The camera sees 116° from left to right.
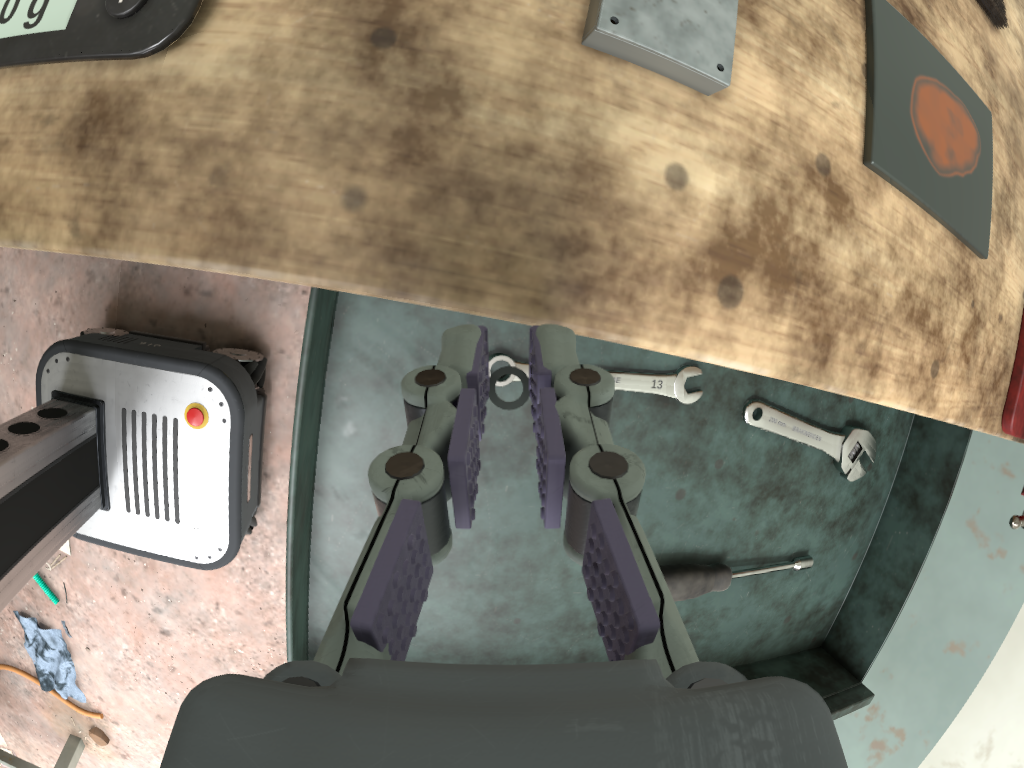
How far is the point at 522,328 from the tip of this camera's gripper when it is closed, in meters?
0.20

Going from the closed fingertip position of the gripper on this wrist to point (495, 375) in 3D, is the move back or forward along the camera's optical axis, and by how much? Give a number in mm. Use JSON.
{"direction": "forward", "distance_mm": 20}

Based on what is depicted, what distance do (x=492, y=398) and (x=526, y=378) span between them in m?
0.01

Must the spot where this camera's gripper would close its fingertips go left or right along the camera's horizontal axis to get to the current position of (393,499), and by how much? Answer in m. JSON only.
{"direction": "left", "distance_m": 0.021}

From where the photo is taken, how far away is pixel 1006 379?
0.28 metres

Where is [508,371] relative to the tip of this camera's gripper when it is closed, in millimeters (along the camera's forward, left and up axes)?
(20, 0, 5)

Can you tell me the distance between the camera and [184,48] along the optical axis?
0.13m

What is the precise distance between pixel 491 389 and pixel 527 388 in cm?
1.1

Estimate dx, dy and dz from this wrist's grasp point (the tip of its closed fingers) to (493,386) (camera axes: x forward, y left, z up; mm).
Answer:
(20, 5, 1)

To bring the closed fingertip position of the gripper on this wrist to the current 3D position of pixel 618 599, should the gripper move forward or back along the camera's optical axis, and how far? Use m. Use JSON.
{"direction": "back", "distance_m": 0.066}

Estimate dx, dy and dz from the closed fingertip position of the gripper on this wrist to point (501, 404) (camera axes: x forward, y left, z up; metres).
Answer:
(0.020, 0.002, -0.005)

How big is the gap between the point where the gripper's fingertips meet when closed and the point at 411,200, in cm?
7.4

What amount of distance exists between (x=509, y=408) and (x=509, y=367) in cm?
1.3

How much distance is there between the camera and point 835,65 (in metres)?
0.18

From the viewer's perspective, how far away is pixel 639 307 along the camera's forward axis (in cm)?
18.7

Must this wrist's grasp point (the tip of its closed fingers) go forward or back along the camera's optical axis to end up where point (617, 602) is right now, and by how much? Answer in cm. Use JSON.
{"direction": "back", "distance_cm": 6.6}

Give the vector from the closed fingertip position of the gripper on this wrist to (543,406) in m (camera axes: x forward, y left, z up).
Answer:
(-0.026, -0.008, -0.004)

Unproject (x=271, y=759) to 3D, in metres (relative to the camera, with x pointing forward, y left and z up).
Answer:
(0.036, 0.024, -0.037)

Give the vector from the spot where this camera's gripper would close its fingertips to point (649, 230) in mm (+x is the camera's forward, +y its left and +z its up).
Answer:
(41, -53, 60)

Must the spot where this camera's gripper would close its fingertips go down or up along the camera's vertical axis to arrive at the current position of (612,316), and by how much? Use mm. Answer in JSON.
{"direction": "up", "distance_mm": 27}
